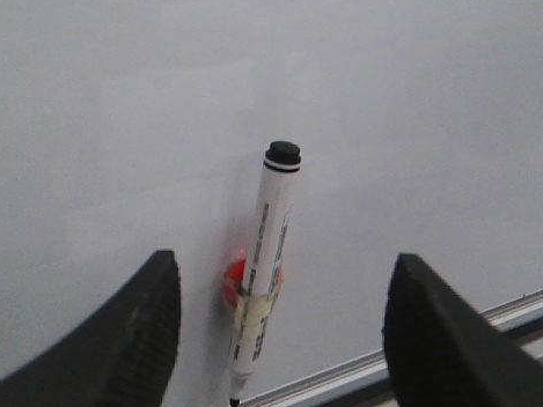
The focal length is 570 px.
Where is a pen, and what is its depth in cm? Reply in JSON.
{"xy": [280, 169], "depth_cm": 22.6}
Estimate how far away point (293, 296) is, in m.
0.290
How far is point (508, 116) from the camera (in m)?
0.305
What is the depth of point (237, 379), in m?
0.266
